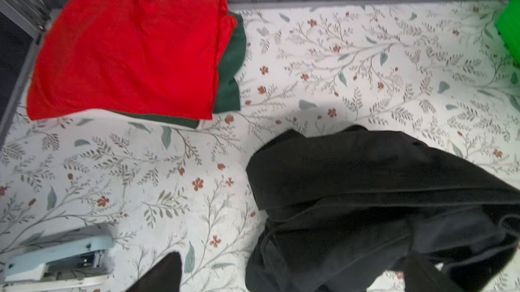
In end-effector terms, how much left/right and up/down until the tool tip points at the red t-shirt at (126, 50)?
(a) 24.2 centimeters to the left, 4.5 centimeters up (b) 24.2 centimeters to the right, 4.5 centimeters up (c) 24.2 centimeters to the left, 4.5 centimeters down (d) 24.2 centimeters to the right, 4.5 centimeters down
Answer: (a) 24.2 centimeters to the left, 4.5 centimeters up
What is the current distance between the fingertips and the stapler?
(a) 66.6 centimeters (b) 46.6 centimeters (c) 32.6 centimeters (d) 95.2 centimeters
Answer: (c) 32.6 centimeters
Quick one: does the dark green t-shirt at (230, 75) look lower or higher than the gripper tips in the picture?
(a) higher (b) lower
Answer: (a) higher
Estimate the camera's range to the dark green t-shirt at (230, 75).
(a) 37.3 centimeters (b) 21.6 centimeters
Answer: (a) 37.3 centimeters
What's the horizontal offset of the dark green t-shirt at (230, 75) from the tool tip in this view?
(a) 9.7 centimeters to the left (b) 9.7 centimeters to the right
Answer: (a) 9.7 centimeters to the left
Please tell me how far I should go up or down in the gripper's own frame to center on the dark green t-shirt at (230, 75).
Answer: 0.5 centimeters up
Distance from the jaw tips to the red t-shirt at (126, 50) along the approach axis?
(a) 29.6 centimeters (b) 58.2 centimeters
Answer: (a) 29.6 centimeters
